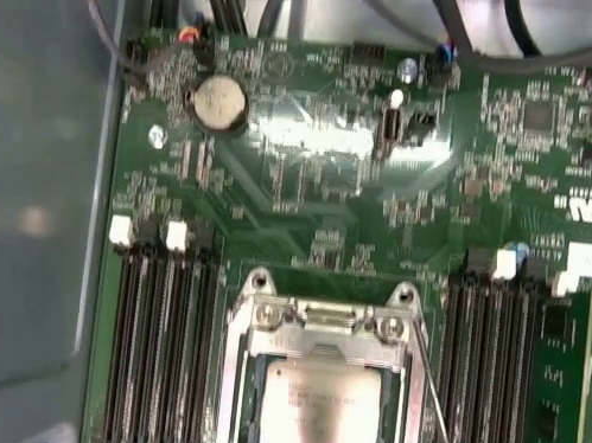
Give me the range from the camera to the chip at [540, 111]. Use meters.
The distance between the lens and the chip at [540, 111] is 0.180 m.
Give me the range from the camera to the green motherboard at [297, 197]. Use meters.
The distance between the lens and the green motherboard at [297, 197] is 0.182 m.
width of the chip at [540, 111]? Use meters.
The true width of the chip at [540, 111] is 0.011 m.
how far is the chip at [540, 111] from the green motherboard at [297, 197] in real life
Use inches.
Between the green motherboard at [297, 197] and the chip at [540, 111], the distance is 3.9 in.
